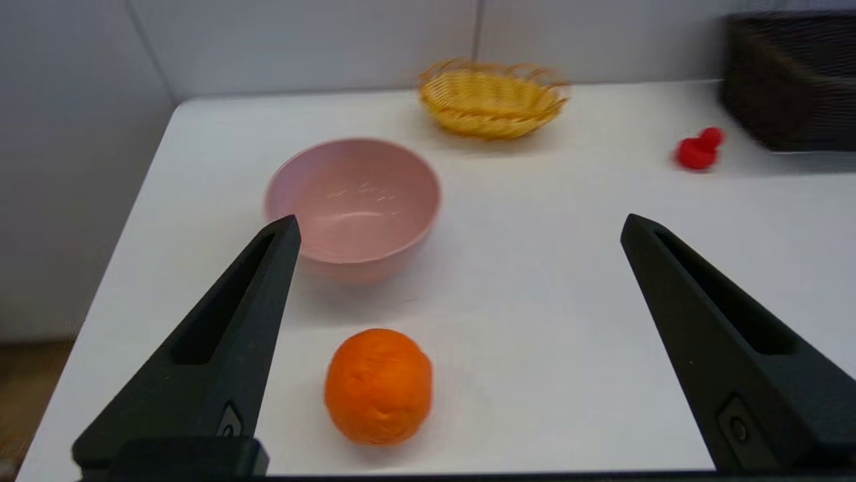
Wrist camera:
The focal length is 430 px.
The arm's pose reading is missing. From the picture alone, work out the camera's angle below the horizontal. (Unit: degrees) 50 deg
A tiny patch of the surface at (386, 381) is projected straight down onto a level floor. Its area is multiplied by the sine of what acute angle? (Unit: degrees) 73 deg
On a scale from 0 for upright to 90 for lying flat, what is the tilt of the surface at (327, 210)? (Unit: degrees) 61 deg
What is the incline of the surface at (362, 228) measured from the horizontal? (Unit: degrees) 7 deg
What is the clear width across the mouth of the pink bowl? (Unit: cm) 14.5 cm
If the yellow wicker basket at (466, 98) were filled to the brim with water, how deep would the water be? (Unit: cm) 3.4 cm
